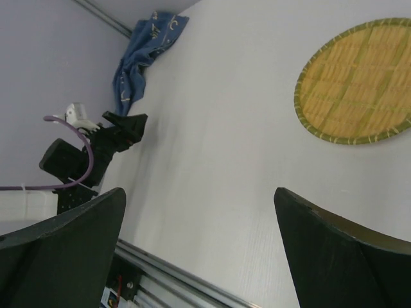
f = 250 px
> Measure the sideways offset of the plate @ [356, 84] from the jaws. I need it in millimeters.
Around 212 mm right.
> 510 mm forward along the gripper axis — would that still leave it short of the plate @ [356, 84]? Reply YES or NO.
NO.
